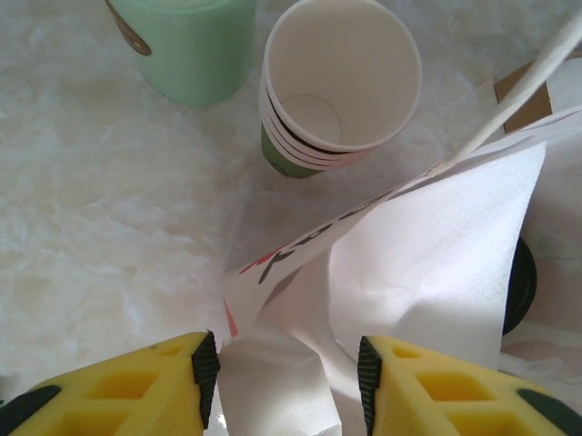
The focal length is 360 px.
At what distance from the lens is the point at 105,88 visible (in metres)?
0.321

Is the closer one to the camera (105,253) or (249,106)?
(105,253)

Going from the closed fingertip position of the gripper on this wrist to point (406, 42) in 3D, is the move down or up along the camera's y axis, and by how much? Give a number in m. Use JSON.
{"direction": "up", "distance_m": 0.134}

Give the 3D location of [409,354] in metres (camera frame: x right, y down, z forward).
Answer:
(0.028, 0.030, 0.080)

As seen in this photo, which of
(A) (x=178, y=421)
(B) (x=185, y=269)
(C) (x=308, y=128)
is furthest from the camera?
(B) (x=185, y=269)

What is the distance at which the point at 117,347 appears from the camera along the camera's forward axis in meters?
0.307

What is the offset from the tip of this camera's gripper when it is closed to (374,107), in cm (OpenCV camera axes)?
(6.0, -11.1, 14.9)

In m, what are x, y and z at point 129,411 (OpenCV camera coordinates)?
(-0.025, 0.031, 0.058)

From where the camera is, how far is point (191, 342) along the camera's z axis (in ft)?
0.274

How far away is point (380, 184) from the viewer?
0.356 meters

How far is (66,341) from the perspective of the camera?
302 millimetres

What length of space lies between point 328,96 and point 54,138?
24.1cm

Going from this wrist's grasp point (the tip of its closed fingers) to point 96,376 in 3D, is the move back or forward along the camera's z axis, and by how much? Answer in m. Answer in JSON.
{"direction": "back", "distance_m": 0.025}

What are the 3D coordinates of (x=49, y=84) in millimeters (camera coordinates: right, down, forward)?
(-209, -122, 313)

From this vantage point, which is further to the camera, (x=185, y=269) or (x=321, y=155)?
(x=185, y=269)

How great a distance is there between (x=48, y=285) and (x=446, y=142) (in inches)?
15.75

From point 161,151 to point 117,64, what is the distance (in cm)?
9.0

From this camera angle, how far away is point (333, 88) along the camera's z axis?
0.906 feet

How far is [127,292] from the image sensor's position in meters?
0.312

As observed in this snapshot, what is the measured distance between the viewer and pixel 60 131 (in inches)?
12.30

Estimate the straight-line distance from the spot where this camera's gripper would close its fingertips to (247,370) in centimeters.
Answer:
1.3

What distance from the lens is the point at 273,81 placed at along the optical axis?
214 millimetres

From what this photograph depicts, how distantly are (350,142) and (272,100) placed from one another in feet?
0.359

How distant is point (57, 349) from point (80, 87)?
0.753ft

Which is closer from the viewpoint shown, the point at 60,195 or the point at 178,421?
the point at 178,421

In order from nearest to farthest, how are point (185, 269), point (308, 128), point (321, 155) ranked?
1. point (321, 155)
2. point (308, 128)
3. point (185, 269)

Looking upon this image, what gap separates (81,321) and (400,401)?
313 millimetres
